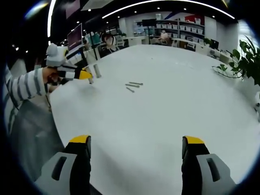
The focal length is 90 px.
<question>How far does pixel <111, 119> lie from the point of view of this shot in millimeters? Use a full sentence.</question>
<answer>Judging by eye, pixel <111, 119> is 200 millimetres from the camera.</answer>
<question>Estimate how far from the lens pixel <92, 139> is. Measure in millimeters. Use a full sentence.</question>
<answer>Pixel <92, 139> is at a depth of 164 millimetres.</answer>
<question>Camera-to-pixel <153, 104> range in millimeters? Use a full sentence.</question>
<answer>Pixel <153, 104> sits 219 millimetres from the camera.</answer>
<question>Depth of pixel <135, 116> from the viewer in millimeters? Use a full sentence.</question>
<answer>Looking through the camera, pixel <135, 116> is about 200 millimetres away.</answer>
<question>Tell me how far it is between pixel <111, 119> and pixel <174, 69>. Measure in millimeters. Use a full sentence.</question>
<answer>Pixel <174, 69> lies at a distance from pixel <111, 119> of about 350 millimetres.</answer>
<question>Can you tell how far pixel <83, 128> is from the camera in millimeters? Use a full sentence.</question>
<answer>Seen from the camera, pixel <83, 128> lies at a depth of 188 millimetres.</answer>
<question>Would you say pixel <174, 69> or pixel <160, 140> is farther from the camera? Use a full sentence.</question>
<answer>Given pixel <174, 69> and pixel <160, 140>, the farther one from the lens is pixel <174, 69>.</answer>
